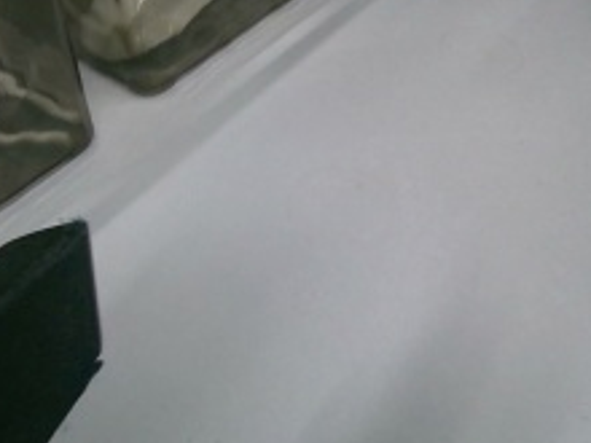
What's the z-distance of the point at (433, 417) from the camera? The point at (433, 417) sits about 16.1 cm away.
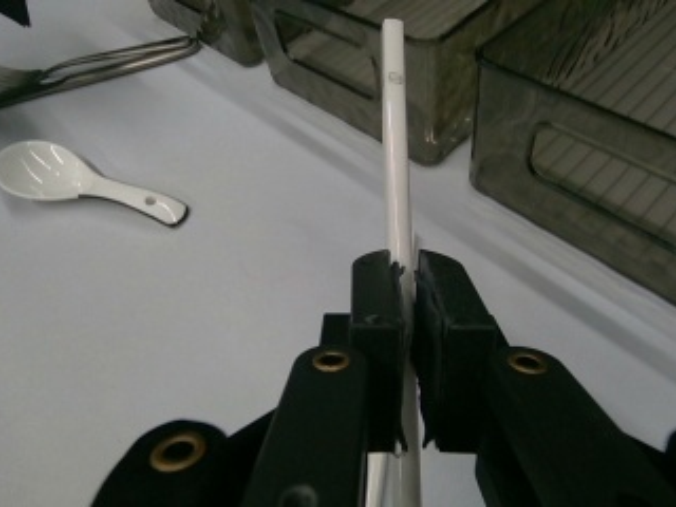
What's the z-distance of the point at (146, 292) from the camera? The point at (146, 292) sits about 24.3 cm away.
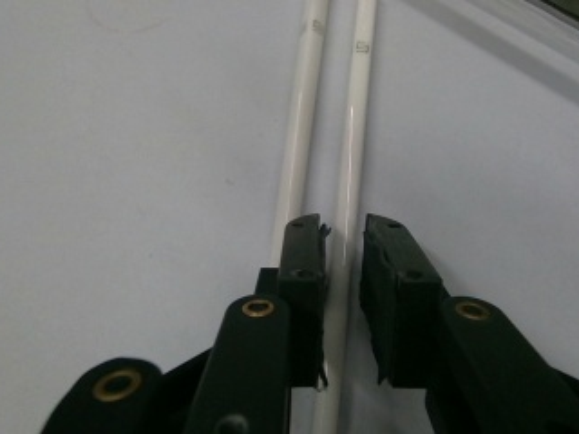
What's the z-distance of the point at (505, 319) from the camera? The point at (505, 319) sits about 6.3 cm away.
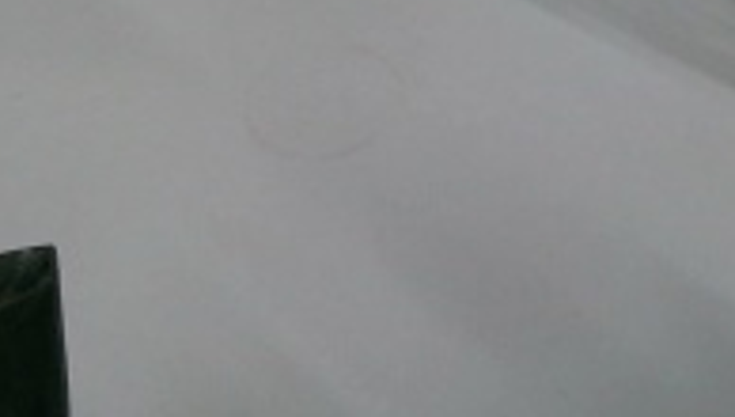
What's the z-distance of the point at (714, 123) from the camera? The point at (714, 123) sits about 18.3 cm away.
